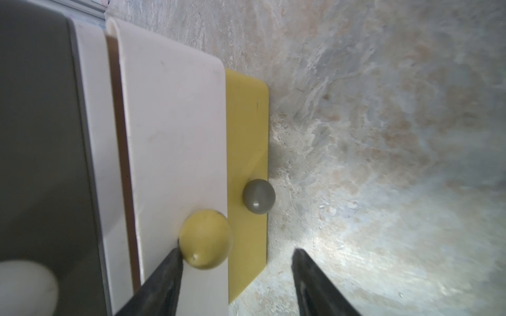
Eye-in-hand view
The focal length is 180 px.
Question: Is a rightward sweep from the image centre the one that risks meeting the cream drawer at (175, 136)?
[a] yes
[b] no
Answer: [b]

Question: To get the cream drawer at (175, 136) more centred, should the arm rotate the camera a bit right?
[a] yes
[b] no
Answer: [b]

